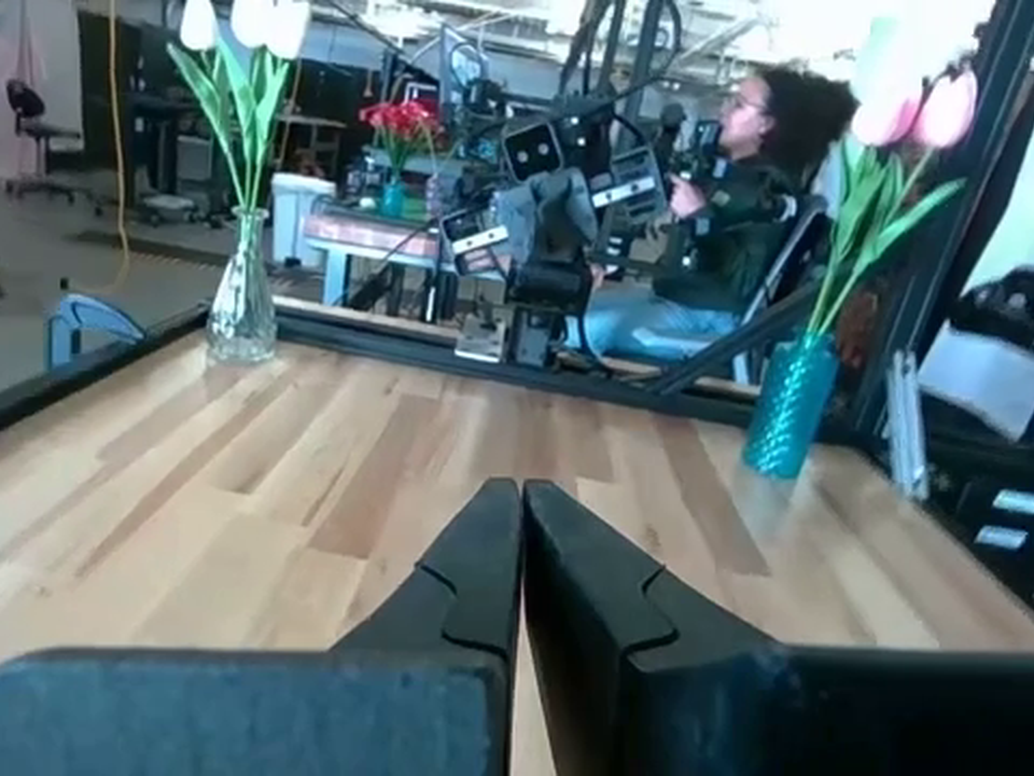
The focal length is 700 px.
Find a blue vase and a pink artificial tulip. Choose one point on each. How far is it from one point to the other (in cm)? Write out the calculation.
Blue vase: pixel (804, 365), depth ≈ 61.1 cm
Pink artificial tulip: pixel (946, 111), depth ≈ 49.4 cm
Gap in the image plane ≈ 18.3 cm
Depth gap = 61.1 - 49.4 = 11.7 cm
Straight-line distance = √(gap in the image plane² + depth gap²) = √(18.3² + 11.7²) = 21.7 cm
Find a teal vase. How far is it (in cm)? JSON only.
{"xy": [393, 195], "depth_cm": 213.6}
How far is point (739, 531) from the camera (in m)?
0.529
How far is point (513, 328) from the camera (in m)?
0.766
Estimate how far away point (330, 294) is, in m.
1.873
